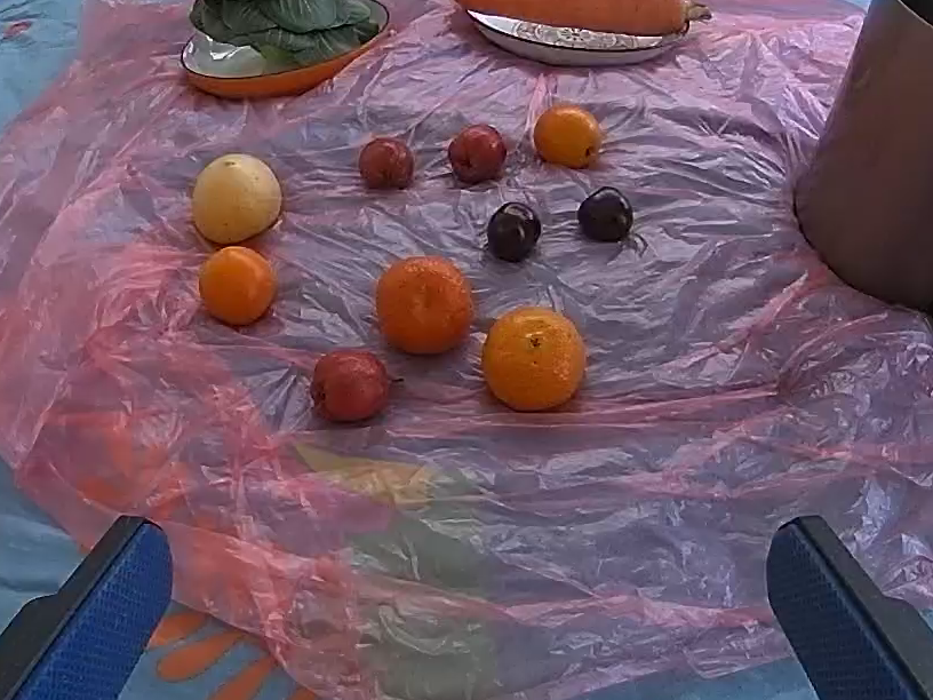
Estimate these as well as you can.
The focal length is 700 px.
Input: Depth of the pale yellow fruit at (234, 195) from the viewer? Reply in plain English.
Output: 36.7 centimeters or so.
Input: what depth is the pink plastic sheet at (457, 561) at
Reply in plain English.
Output: Estimated at 25.0 centimeters.
Input: In the real world, how wide is the pale yellow fruit at (234, 195)? Reply in plain English.
Output: Something like 5.2 centimeters.
Input: Q: distance between the carrot at (604, 4) and the pale yellow fruit at (234, 195)? Reply in plain English.
Output: Best guess: 33.5 centimeters.
Input: Depth estimate for the carrot at (604, 4), please. Reply in plain English.
Output: The carrot at (604, 4) sits about 51.5 centimeters away.
